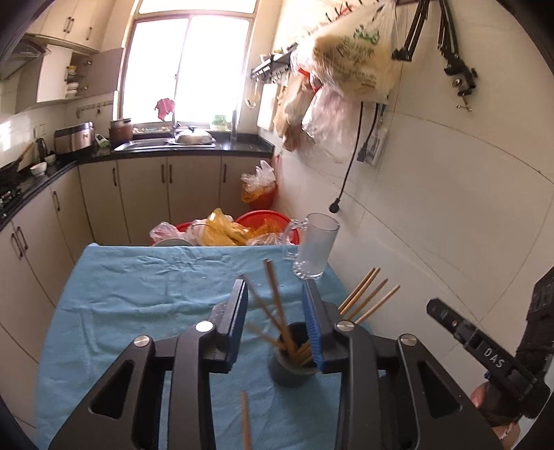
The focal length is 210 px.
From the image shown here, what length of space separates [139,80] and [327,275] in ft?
6.92

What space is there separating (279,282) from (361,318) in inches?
10.80

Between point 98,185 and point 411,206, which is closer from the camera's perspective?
point 411,206

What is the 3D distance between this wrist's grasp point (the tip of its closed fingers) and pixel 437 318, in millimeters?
162

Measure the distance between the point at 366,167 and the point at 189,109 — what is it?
5.502 ft

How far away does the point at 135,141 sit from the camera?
1363mm

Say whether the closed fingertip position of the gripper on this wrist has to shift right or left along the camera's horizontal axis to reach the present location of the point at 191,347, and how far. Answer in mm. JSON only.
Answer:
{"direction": "left", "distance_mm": 31}

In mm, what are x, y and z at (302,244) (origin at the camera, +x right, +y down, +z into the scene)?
(64, 32, 498)

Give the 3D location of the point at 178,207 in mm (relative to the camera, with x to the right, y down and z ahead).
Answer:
(-688, -164, 1396)

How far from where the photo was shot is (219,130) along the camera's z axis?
169.6 cm

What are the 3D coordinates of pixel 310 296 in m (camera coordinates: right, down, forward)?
(0.018, 0.035, 0.107)

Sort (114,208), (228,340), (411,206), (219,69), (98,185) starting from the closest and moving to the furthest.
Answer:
(228,340) → (411,206) → (98,185) → (114,208) → (219,69)

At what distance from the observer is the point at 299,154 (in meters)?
1.01

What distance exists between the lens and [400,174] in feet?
1.51

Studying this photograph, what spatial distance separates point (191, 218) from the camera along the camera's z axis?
1.47 metres

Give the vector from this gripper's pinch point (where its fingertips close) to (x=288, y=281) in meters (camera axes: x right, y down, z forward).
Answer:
(0.033, 0.089, 0.375)

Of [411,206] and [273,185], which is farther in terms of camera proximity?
[273,185]

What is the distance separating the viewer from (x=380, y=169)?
525mm

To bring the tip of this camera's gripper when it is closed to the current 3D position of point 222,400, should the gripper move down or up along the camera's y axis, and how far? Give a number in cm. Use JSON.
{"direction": "down", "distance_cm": 22.7}

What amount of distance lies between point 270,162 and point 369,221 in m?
0.99

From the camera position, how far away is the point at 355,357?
0.06 metres

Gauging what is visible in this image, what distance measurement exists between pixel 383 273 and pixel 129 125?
191.4cm

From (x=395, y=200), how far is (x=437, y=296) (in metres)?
0.26

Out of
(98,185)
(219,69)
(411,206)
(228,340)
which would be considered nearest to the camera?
(228,340)

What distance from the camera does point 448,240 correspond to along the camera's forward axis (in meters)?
0.33

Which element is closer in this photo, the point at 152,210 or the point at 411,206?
the point at 411,206

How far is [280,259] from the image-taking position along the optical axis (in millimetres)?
570
